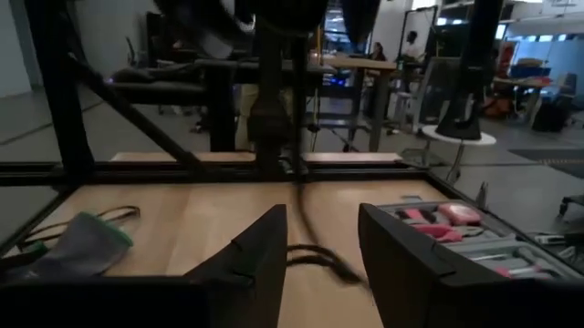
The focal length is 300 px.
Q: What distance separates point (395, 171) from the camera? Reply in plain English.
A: Approximately 2.2 ft.
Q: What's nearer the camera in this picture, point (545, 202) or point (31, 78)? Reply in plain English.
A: Point (545, 202) is closer.
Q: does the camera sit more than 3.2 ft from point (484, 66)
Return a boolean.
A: True
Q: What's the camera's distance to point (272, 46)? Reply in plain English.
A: 1.7 ft.
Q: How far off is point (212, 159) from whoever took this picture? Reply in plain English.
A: I'd say 2.3 ft.
